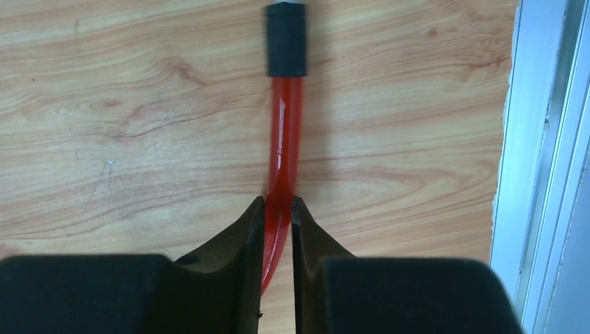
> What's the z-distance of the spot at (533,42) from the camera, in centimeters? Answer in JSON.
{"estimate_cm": 13.8}
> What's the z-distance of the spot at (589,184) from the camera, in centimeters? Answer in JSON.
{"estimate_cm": 19.2}
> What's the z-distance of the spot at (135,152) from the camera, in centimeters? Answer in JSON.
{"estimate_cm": 14.0}
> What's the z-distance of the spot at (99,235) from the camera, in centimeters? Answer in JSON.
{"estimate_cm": 15.8}
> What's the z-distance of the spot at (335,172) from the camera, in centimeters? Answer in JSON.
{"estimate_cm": 14.8}
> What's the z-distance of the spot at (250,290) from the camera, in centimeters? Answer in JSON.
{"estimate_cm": 9.9}
